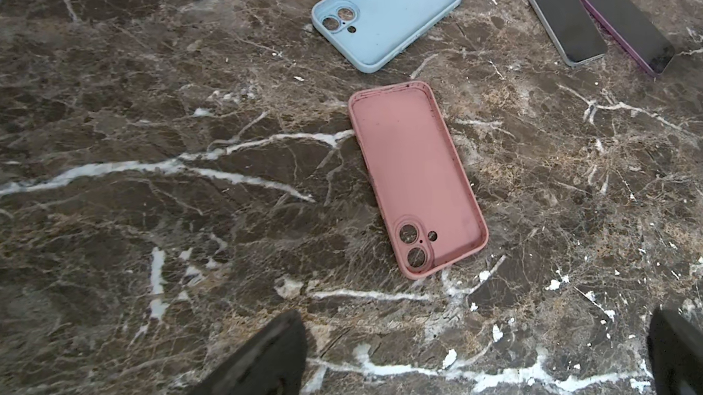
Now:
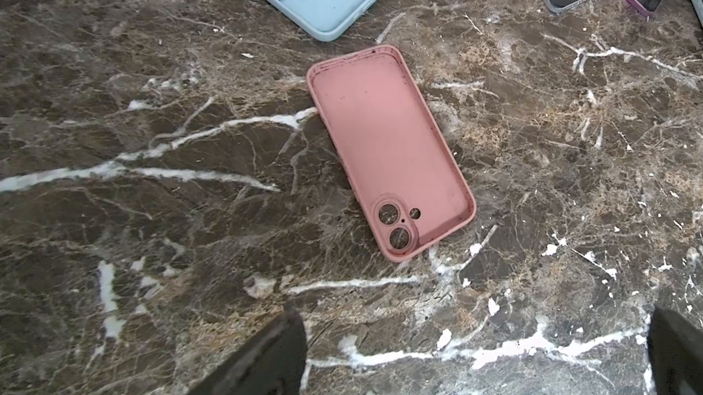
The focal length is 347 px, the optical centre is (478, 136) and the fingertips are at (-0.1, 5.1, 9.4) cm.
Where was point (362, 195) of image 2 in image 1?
[387, 214]
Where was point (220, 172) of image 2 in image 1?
[264, 179]
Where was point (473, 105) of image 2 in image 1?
[491, 142]
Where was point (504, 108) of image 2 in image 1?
[519, 148]
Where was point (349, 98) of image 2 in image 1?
[383, 124]
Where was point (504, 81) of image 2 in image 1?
[520, 123]
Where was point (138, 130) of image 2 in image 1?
[199, 134]
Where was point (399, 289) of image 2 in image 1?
[412, 305]
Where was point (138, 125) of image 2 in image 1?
[200, 130]
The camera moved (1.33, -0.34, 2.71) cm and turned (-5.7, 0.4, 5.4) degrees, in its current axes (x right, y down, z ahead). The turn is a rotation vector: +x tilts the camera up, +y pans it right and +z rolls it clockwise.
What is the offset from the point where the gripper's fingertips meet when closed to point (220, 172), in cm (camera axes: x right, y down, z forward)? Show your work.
In image 1: (264, 179)
Lens distortion: small
Without the rotation = (264, 179) rotated by (5.7, -0.4, -5.4) degrees = (266, 164)
Shift in x = 266 - 220 = 46 px
Pixels from centre = 266 - 478 = -212 px
Depth = (focal length · move right - pixels from centre · move ahead) / shift = (347 · 1.33 - (-212) · 2.71) / 46 = (461.51 - (-574.52)) / 46 = 1036.03 / 46 = 22.5 cm
Right of the camera = (x - centre x) · depth / focal length = (220 - 478) · 22.5 / 347 = -16.7 cm
Down from the camera = (y - centre y) · depth / focal length = (172 - 136) · 22.5 / 347 = 2.3 cm
Offset = (right, down, depth) - fingertips = (-16.7, 2.3, 22.5) - (-0.1, 5.1, 9.4) = (-16.6, -2.8, 13.1) cm
Would closing now pinch that exact spot? no
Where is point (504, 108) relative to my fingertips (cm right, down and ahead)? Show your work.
In image 1: (519, 148)
Lens distortion: small
Without the rotation = (519, 148) rotated by (5.7, -0.4, -5.4) degrees = (516, 110)
Shift in x = 516 - 504 = 12 px
Pixels from centre = 516 - 478 = 38 px
Depth = (focal length · move right - pixels from centre · move ahead) / shift = (347 · 1.33 - 38 · 2.71) / 12 = (461.51 - 102.98) / 12 = 358.53 / 12 = 29.9 cm
Right of the camera ≈ 2.3 cm
Down from the camera ≈ -2.2 cm
Offset = (right, down, depth) - fingertips = (2.3, -2.2, 29.9) - (-0.1, 5.1, 9.4) = (2.4, -7.3, 20.5) cm
Would closing now pinch that exact spot? no
